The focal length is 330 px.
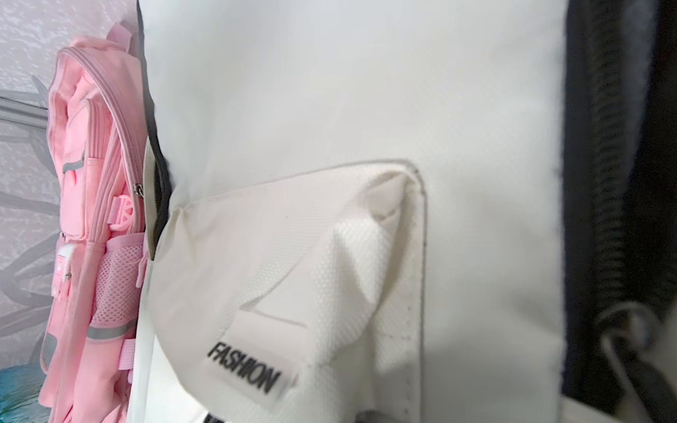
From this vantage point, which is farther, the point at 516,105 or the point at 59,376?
the point at 59,376

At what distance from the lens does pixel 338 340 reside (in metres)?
0.076

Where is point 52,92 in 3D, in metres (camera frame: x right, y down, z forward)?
(-0.383, -0.146, 0.465)

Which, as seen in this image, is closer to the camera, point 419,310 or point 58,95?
point 419,310

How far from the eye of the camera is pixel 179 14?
186 mm

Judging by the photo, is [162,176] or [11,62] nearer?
[162,176]

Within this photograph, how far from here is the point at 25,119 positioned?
2.118 ft

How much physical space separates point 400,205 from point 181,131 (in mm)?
169

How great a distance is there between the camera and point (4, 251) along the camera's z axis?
59.3cm

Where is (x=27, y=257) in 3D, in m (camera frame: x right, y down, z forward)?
(-0.574, 0.082, 0.613)

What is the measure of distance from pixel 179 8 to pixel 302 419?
7.78 inches

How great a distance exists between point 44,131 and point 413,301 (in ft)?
2.816

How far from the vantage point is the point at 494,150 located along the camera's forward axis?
68 mm

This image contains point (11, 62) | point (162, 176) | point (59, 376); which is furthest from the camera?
point (11, 62)

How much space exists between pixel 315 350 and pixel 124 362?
12.13 inches

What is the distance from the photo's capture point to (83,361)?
0.287m

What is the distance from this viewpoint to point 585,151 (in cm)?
6.1

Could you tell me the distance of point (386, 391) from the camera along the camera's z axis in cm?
8.2

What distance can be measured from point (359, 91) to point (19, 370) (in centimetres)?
73.3

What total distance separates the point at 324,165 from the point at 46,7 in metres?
0.589

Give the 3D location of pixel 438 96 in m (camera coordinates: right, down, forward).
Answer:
(0.023, -0.024, 0.077)

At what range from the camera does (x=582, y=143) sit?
0.061 meters

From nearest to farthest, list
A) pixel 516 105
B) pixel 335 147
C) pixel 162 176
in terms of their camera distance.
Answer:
pixel 516 105, pixel 335 147, pixel 162 176
